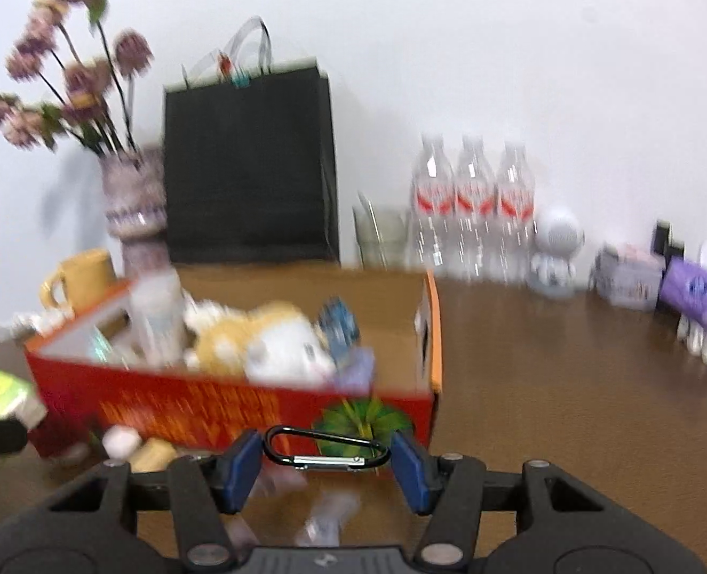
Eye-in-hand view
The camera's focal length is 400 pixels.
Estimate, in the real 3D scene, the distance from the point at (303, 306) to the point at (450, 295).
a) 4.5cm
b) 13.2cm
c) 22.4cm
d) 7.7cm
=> c
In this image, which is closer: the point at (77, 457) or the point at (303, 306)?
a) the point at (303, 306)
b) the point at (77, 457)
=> b
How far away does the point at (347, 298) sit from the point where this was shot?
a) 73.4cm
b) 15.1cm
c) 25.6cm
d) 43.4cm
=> d
